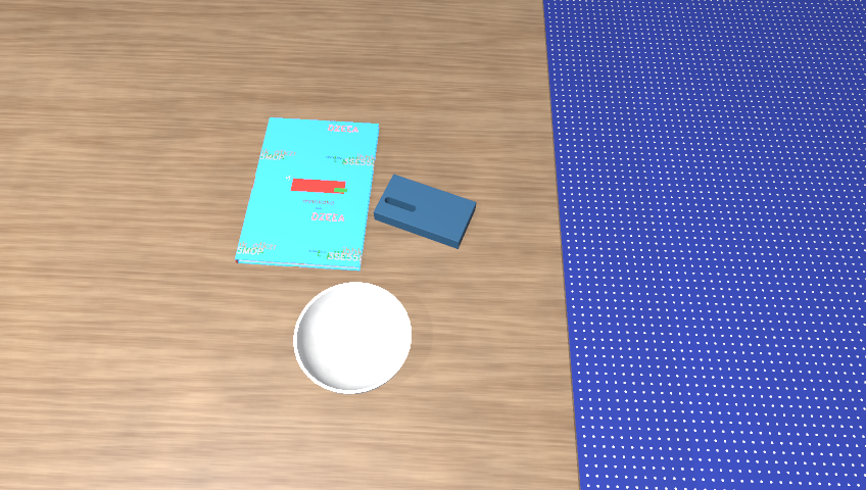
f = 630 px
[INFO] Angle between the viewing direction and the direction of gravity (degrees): 29 deg
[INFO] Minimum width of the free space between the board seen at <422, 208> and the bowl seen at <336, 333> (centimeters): 9.6 cm
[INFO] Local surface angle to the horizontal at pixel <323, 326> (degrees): 49 deg
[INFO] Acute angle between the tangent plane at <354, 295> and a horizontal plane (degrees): 67 deg
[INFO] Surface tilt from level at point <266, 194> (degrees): 0 deg
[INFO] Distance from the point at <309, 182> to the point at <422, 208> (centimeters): 13.6 cm
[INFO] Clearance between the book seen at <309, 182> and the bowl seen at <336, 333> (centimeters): 4.3 cm
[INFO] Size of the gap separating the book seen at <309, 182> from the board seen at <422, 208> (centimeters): 0.8 cm
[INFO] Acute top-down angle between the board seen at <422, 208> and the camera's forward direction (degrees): 69 deg
